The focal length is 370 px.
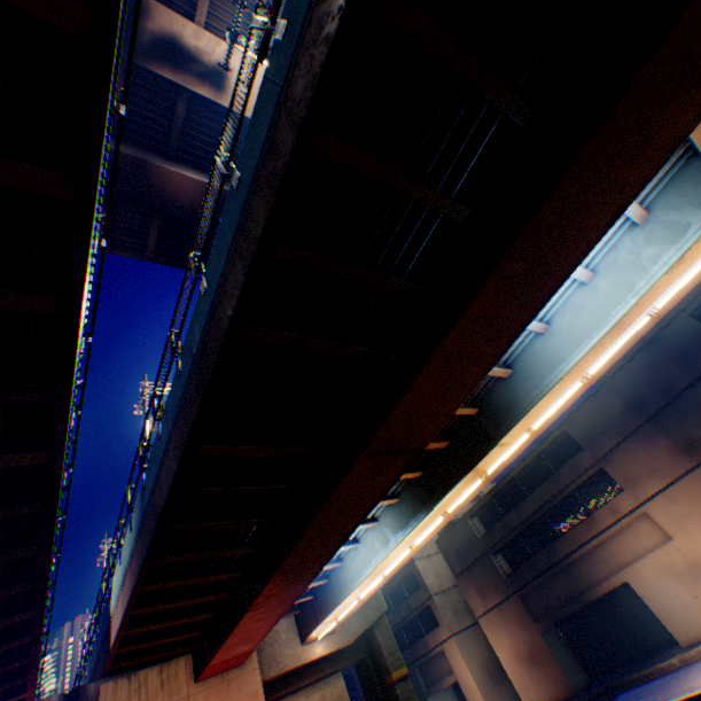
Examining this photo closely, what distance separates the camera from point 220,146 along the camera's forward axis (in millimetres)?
8047

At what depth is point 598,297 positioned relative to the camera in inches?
388

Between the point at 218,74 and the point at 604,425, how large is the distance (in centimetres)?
2804

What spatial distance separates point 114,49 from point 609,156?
6717mm

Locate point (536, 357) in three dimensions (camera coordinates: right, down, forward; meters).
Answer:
(5.57, 0.21, 11.03)

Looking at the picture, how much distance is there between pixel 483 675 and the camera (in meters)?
28.8

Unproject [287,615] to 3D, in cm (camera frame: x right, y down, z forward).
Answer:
(-346, 1451, 2023)

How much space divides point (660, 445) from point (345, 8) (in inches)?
1024

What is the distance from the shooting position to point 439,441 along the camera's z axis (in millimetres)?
13216

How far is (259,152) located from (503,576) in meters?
32.1

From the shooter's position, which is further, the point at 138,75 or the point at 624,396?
the point at 624,396

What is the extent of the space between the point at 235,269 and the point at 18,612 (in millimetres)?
11697

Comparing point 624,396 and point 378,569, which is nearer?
point 378,569

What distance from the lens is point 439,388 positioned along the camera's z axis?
26.6 ft

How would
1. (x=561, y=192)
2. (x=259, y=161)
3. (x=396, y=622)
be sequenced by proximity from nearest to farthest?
(x=561, y=192), (x=259, y=161), (x=396, y=622)

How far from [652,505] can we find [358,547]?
681 inches

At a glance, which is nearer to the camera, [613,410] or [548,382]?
[548,382]

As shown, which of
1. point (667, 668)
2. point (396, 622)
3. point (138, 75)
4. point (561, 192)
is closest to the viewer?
point (561, 192)

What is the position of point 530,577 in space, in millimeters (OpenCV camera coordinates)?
(12602, 15907, 25940)

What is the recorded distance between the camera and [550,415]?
12064 millimetres

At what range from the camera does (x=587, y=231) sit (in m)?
6.59

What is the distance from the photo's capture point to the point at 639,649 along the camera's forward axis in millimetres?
22345

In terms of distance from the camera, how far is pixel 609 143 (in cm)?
545
